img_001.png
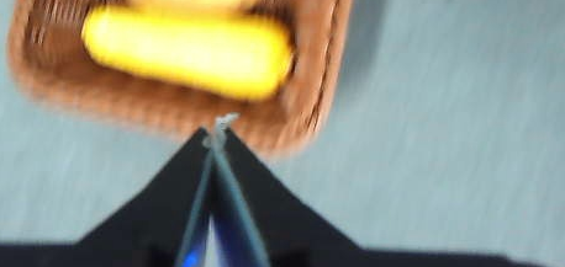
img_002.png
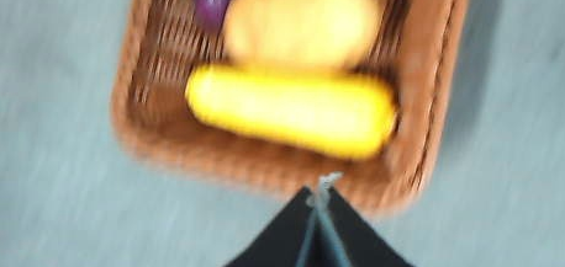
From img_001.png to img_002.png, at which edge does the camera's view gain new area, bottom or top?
top
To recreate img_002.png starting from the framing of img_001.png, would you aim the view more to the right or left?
left
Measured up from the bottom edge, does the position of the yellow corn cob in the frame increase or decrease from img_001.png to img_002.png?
decrease
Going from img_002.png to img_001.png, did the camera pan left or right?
right
